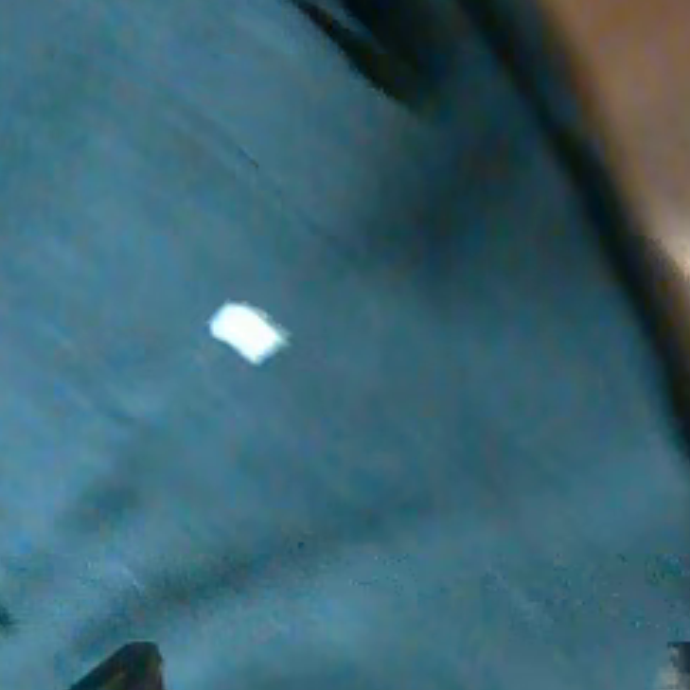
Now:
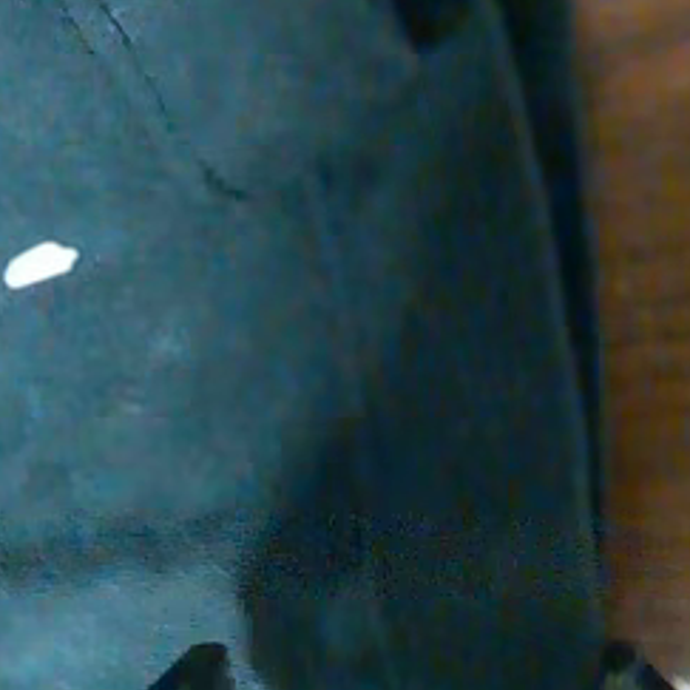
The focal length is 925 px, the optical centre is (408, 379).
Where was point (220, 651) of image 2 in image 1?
on the gripper
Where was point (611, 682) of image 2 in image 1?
on the gripper
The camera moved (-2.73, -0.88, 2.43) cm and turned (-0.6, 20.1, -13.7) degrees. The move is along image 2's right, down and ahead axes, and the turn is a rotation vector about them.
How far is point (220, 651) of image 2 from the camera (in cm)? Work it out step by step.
Same point in image 1: it moves with the camera, so can't triangulate
Depth by eye ~ 8.9 cm
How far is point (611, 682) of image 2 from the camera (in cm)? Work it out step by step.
Same point in image 1: it moves with the camera, so can't triangulate
Depth by eye ~ 8.6 cm
